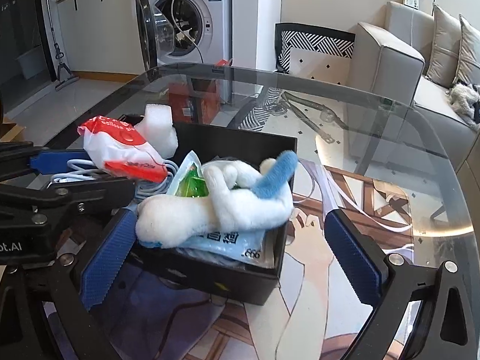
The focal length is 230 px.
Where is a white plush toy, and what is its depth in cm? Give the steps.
Location: (262, 205)
Endpoints: (210, 163), (223, 231)
Apparent size = sqrt((223 - 210)**2 + (231 - 163)**2) = 69 px
Physical size ~ 3.6 cm
Depth = focal length * physical size / apparent size = 230 * 3.6 / 69 = 12.0 cm
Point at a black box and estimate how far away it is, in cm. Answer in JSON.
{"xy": [252, 286], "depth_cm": 11.1}
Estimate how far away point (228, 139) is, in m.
0.20
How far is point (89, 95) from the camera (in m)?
1.48
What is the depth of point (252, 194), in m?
0.12
